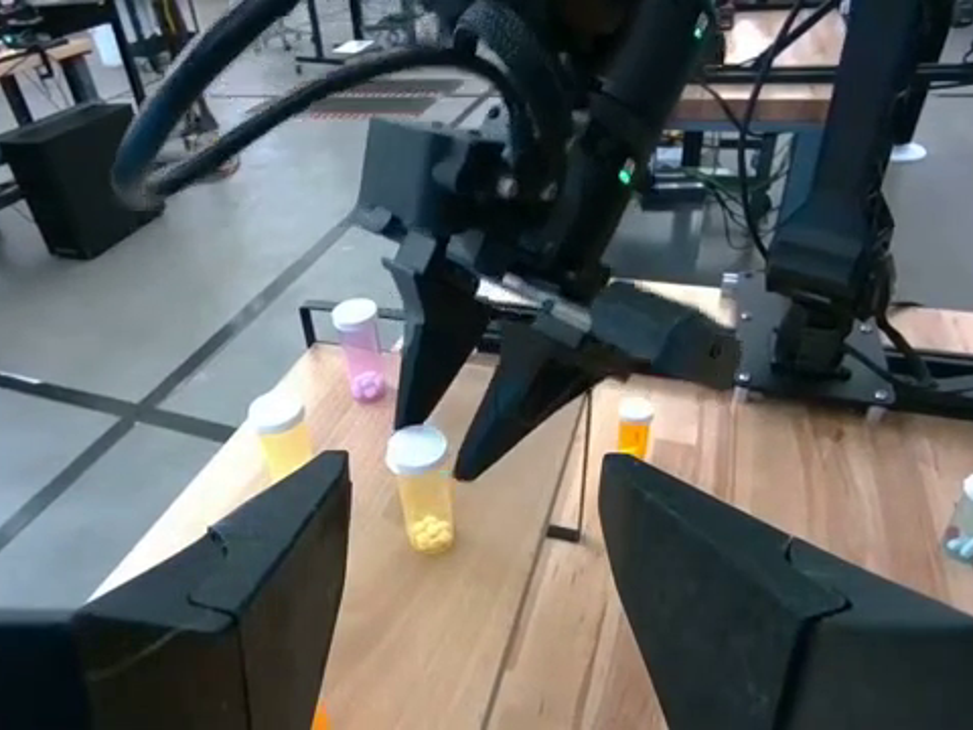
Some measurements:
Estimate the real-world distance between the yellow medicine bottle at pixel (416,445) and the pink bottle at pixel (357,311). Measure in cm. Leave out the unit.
13

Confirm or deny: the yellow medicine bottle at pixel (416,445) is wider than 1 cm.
yep

